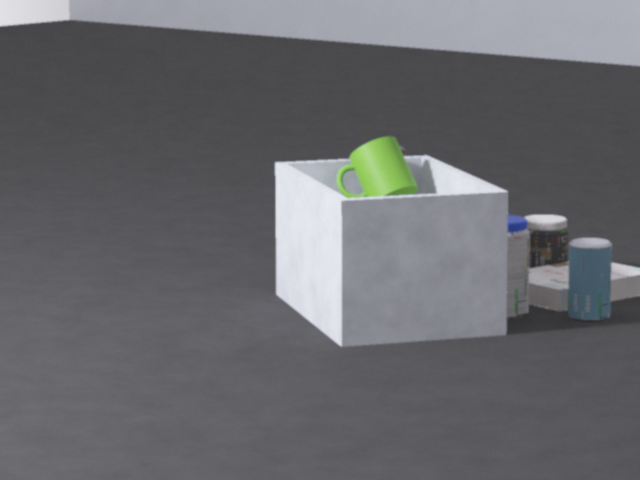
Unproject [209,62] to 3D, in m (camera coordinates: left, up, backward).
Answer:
(0.366, 0.589, -7.087)

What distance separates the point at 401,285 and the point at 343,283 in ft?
0.296

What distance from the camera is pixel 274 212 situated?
428.8cm

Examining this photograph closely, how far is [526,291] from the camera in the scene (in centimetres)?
334.5

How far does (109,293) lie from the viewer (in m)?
3.541

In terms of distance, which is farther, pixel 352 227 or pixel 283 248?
pixel 283 248

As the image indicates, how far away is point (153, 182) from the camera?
4662 millimetres

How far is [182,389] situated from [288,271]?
556 mm

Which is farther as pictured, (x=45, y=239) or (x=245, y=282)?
(x=45, y=239)

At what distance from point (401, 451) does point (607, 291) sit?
791 millimetres

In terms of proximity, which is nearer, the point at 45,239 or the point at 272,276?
the point at 272,276

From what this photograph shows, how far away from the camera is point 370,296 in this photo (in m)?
3.167

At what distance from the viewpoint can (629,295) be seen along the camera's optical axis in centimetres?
349.3

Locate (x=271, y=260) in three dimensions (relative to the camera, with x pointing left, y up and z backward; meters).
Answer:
(0.086, -0.037, -3.808)

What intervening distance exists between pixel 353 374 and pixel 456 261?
29.1 cm

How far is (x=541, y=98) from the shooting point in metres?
6.097

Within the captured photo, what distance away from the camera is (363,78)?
6.609 metres
